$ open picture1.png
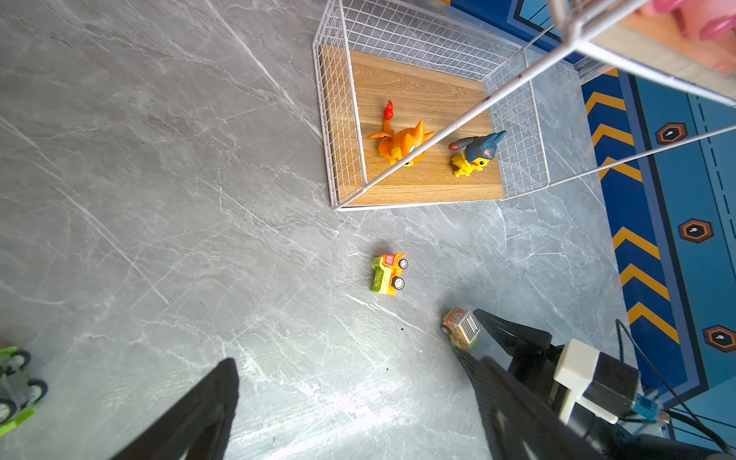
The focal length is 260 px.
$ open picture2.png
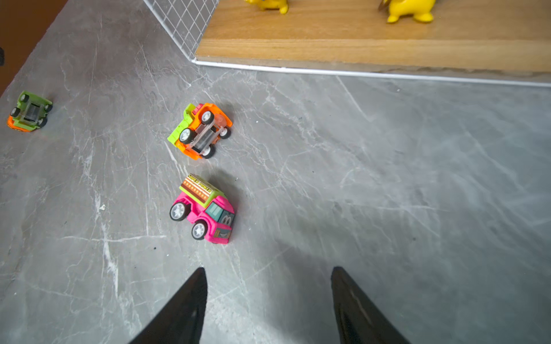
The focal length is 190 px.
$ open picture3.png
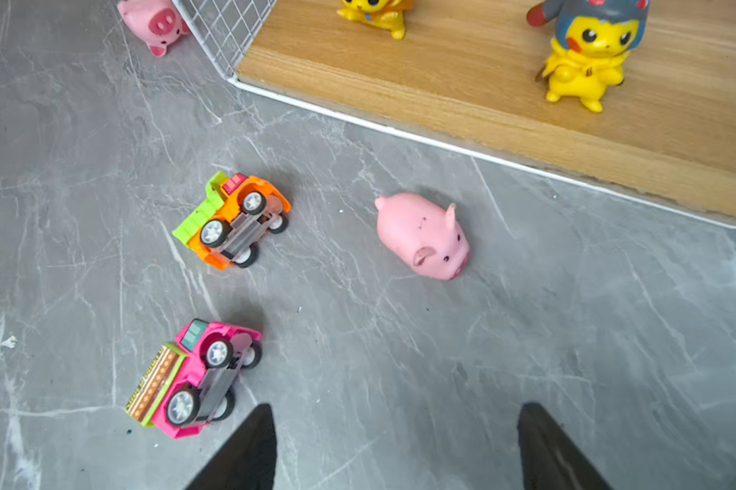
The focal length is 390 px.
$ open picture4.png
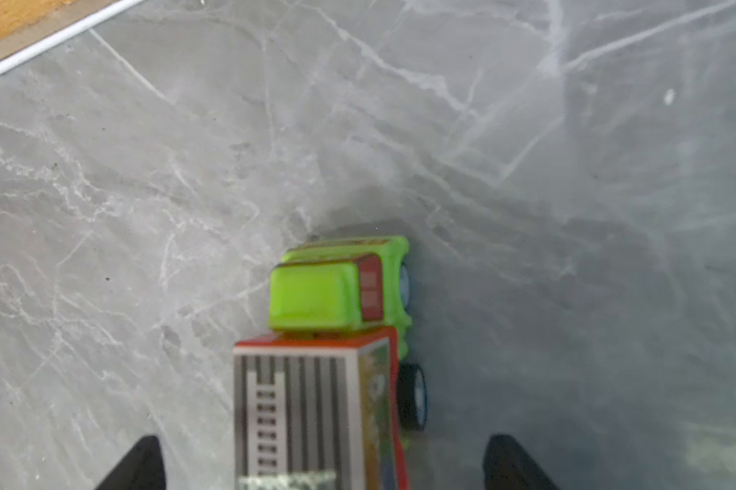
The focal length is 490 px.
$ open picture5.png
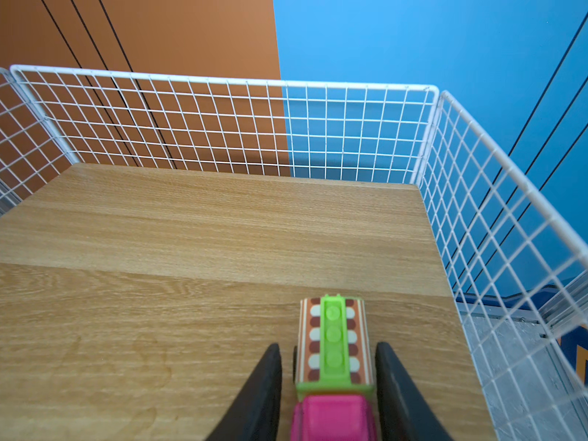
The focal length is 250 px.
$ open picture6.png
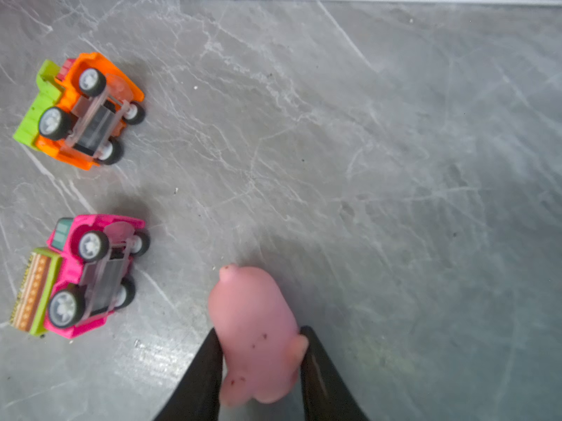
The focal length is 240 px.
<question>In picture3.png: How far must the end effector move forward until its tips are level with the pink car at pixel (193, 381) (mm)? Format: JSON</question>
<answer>{"answer_mm": 51}</answer>
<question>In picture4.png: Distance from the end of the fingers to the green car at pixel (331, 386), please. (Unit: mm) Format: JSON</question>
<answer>{"answer_mm": 20}</answer>
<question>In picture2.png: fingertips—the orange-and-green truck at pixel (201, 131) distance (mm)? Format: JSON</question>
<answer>{"answer_mm": 119}</answer>
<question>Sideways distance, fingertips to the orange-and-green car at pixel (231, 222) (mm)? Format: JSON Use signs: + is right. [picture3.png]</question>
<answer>{"right_mm": -77}</answer>
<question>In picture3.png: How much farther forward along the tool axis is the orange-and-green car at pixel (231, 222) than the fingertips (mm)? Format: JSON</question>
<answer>{"answer_mm": 100}</answer>
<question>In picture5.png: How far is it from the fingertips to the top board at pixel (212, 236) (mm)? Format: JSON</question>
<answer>{"answer_mm": 103}</answer>
